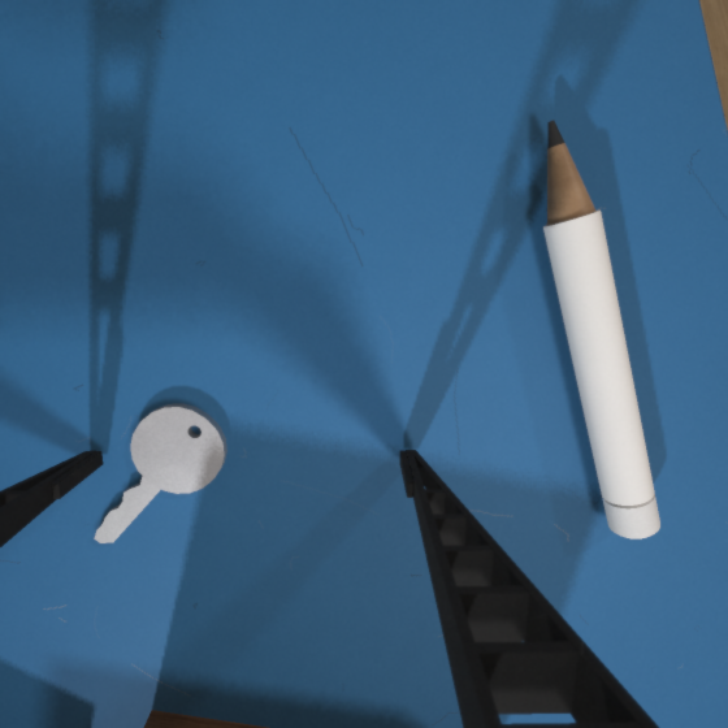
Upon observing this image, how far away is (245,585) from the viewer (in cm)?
15.7

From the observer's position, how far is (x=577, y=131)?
130 millimetres

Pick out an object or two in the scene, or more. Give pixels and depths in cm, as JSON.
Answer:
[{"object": "marker", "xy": [598, 346], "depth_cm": 12.9}, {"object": "key", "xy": [168, 462], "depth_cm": 14.4}]

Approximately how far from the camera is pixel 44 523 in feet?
0.495

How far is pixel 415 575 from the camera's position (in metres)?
0.158

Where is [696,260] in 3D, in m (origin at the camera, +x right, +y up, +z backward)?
(0.097, 0.030, -0.138)

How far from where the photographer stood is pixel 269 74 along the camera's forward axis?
0.125 meters

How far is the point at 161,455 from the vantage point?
143 mm

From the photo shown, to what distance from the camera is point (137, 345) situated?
0.140m

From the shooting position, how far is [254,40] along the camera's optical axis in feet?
0.405
